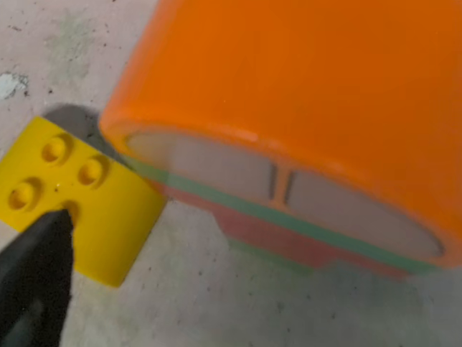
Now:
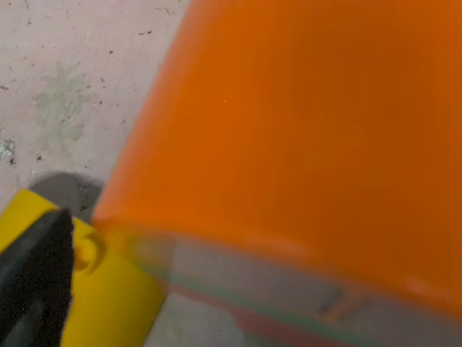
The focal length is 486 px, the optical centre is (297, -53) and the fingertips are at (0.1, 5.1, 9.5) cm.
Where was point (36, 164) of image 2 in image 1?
[48, 97]
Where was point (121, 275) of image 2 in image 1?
[124, 184]
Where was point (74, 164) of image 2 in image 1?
[81, 97]
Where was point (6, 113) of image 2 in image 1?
[19, 51]
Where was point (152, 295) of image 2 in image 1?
[150, 203]
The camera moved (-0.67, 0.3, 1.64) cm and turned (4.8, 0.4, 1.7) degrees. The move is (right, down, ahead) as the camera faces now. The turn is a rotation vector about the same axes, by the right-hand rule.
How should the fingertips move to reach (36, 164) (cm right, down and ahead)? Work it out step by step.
In image 1: (48, 97)
Lens distortion: small, but non-square pixels can throw off triangulation
Depth by eye ~ 18.7 cm
Right of the camera ~ -10.1 cm
Down from the camera ~ 7.8 cm
Offset = (right, down, depth) - fingertips = (-10.1, 7.8, 18.7) - (0.1, 5.1, 9.5) = (-10.2, 2.7, 9.2) cm
Between the fingers? no
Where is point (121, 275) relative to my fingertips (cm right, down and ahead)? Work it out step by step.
In image 1: (124, 184)
Lens distortion: small, but non-square pixels can throw off triangulation
Depth by eye ~ 15.2 cm
Right of the camera ~ -5.5 cm
Down from the camera ~ 9.6 cm
Offset = (right, down, depth) - fingertips = (-5.5, 9.6, 15.2) - (0.1, 5.1, 9.5) = (-5.6, 4.5, 5.7) cm
Between the fingers? no
